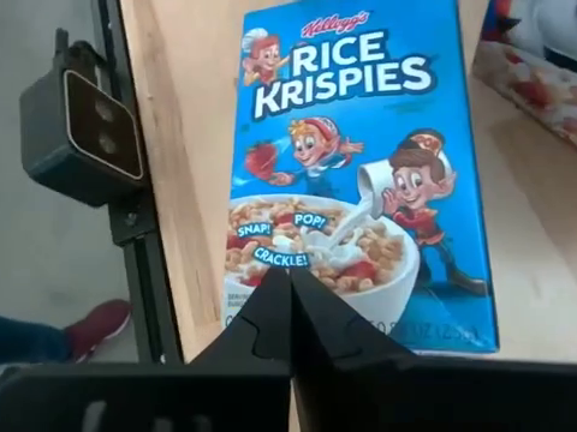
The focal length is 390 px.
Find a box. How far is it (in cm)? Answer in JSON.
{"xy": [355, 205], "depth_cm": 10.4}
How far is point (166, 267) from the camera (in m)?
0.179
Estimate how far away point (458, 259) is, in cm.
9.1
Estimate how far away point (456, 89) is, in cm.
10.6
